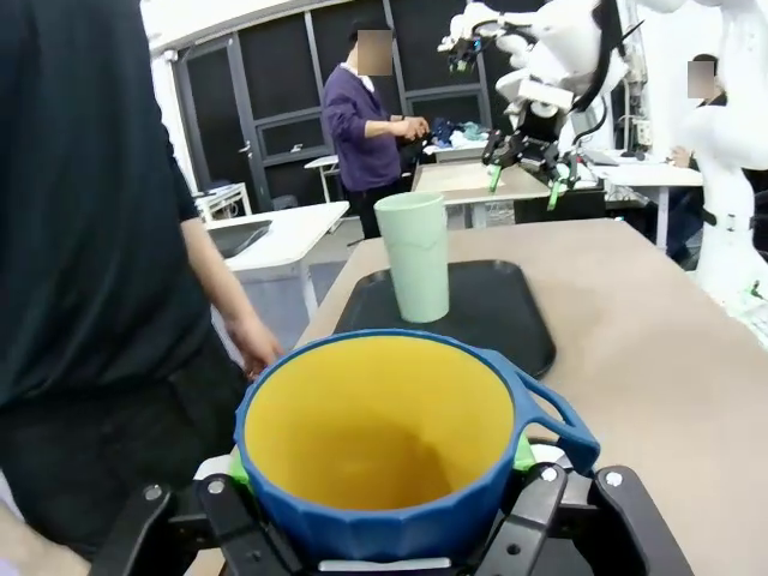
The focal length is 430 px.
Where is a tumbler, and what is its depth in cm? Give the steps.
Position in the image: (417, 255)
Edges: (406, 192), (430, 322)
Size in the image = √((430 − 406)² + (322 − 192)²) = 132 px
Real size ≈ 17.5 cm
Depth = focal length × real size / size in the image = 430 × 17.5 / 132 = 57.0 cm
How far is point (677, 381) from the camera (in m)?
0.363
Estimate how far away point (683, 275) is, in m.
0.572
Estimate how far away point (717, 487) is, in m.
0.238
